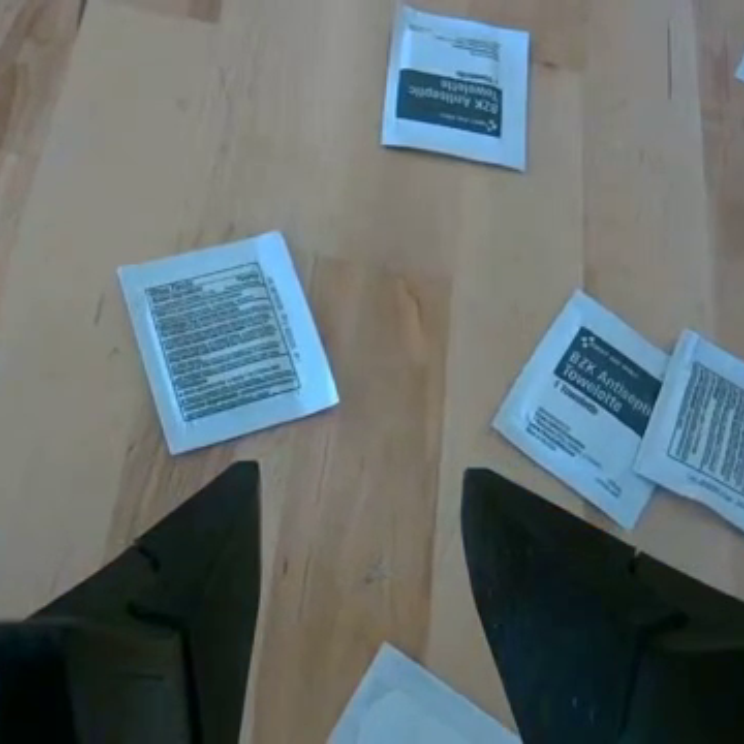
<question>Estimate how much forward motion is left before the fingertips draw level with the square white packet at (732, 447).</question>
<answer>Approximately 87 mm.</answer>
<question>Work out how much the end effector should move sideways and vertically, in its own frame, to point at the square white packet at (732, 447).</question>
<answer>119 mm to the right, then 34 mm down.</answer>
